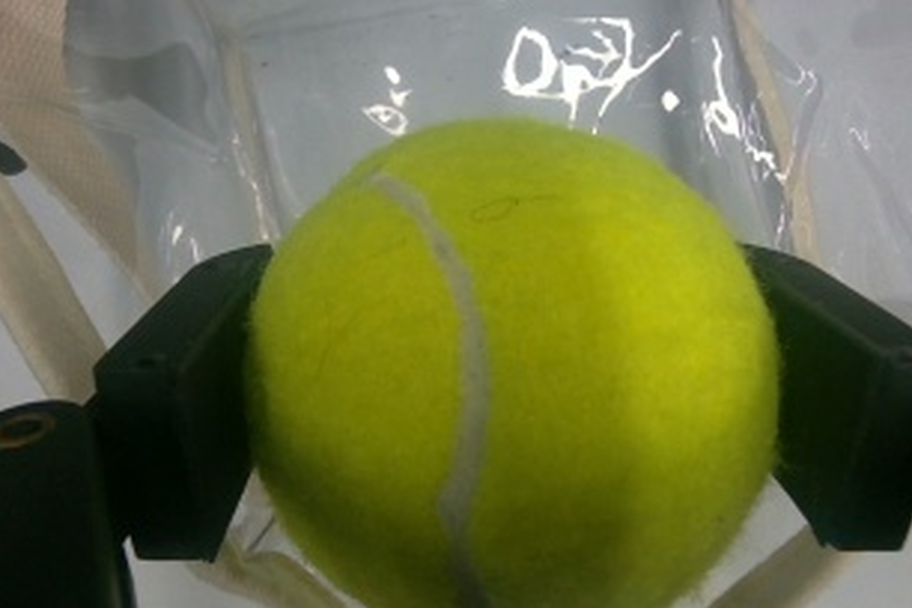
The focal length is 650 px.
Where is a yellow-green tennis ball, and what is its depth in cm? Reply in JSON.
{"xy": [514, 365], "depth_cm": 6.7}
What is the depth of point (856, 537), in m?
0.077
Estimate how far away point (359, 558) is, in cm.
7.5
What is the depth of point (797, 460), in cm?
8.5
